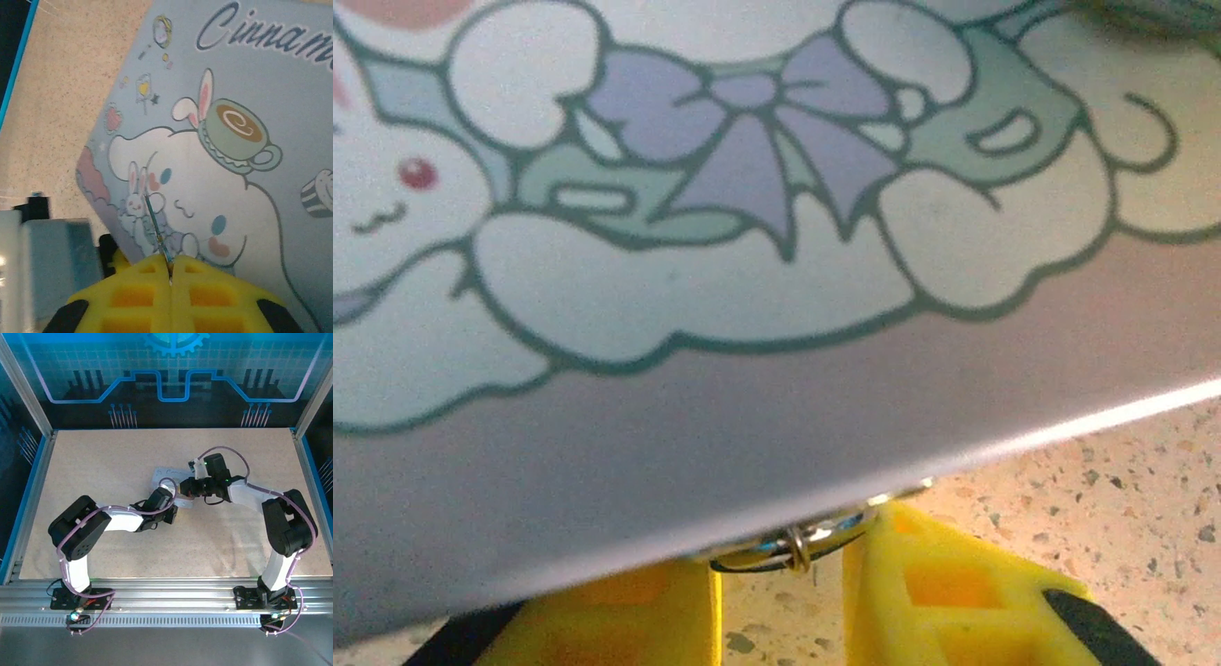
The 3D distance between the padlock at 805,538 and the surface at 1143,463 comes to 0.086 m.
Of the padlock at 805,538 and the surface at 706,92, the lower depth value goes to the surface at 706,92.
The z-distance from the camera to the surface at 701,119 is 0.034 m.
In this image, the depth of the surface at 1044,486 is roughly 0.109 m.
